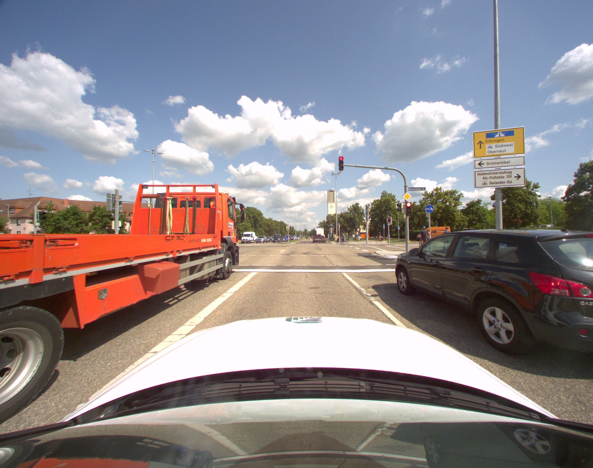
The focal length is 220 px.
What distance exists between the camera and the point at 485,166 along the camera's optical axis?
9.97 m

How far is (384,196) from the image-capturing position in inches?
2396

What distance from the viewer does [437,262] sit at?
409 centimetres

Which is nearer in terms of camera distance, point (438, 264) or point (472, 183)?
point (438, 264)

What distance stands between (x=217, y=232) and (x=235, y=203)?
2253 mm

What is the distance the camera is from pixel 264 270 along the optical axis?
29.3 ft

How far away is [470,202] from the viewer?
141 ft

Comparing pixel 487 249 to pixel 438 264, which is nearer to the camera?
pixel 487 249

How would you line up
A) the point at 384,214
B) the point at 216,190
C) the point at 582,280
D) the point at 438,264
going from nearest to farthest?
the point at 582,280 < the point at 438,264 < the point at 216,190 < the point at 384,214

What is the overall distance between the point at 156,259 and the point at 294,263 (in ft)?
24.9

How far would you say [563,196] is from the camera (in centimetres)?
3634

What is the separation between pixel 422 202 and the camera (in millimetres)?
53612

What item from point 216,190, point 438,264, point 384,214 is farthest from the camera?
point 384,214

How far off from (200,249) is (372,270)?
6.48 metres

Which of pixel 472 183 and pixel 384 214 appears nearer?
pixel 472 183

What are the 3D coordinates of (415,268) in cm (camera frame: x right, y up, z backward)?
(262, -81, -506)

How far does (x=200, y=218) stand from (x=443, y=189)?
45.5 metres

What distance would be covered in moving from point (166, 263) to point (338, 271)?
243 inches

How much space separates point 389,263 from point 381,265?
695mm

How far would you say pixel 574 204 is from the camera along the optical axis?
115 ft

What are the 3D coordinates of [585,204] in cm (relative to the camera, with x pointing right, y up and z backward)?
(4214, 410, -3286)

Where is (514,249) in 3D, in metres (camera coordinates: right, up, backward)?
(2.72, -0.21, -2.81)

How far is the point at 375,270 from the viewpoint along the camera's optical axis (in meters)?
8.87
